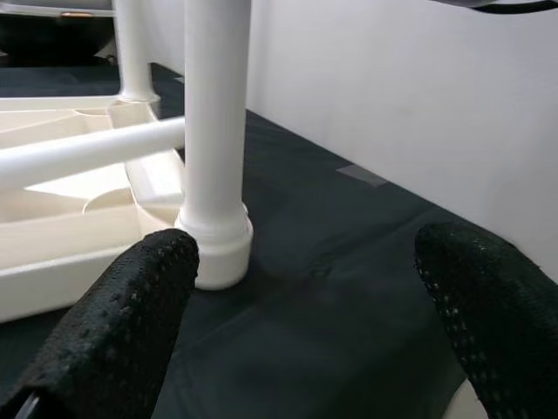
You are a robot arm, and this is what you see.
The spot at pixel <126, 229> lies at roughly 249 millimeters from the camera.
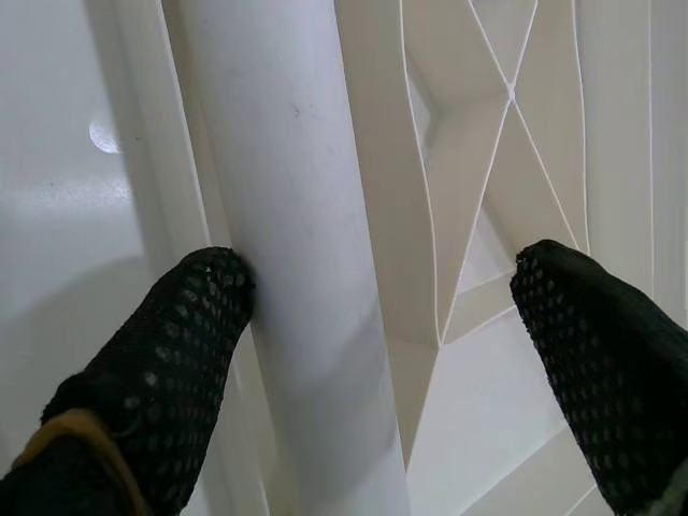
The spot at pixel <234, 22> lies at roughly 83 millimeters from the camera.
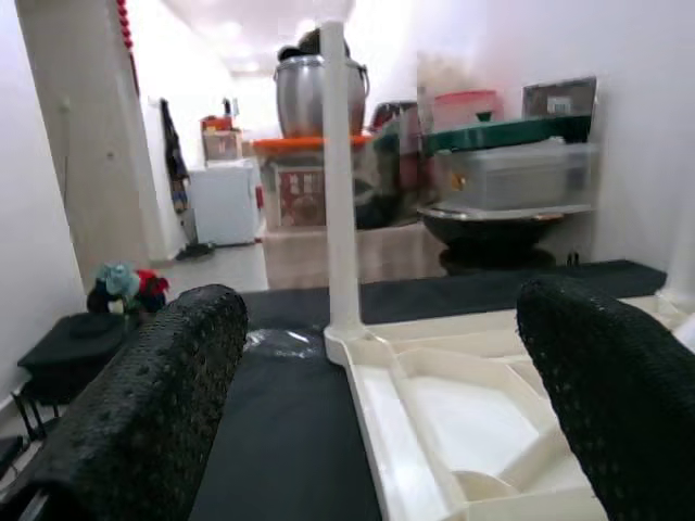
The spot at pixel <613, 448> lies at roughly 70 millimeters from the camera.
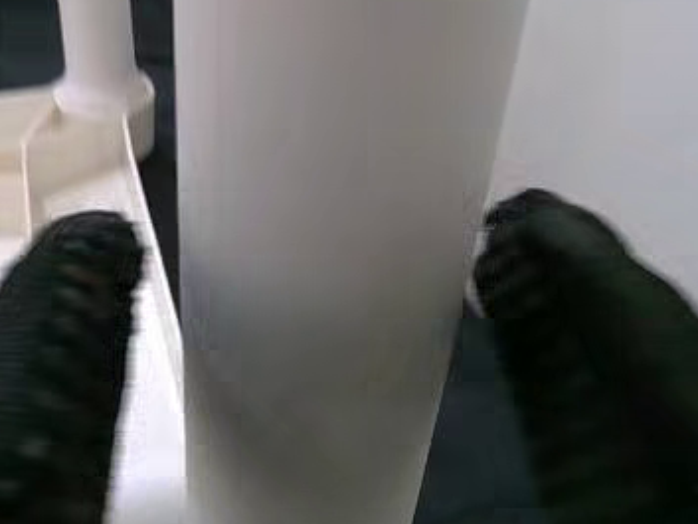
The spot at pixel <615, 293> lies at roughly 76 millimeters from the camera.
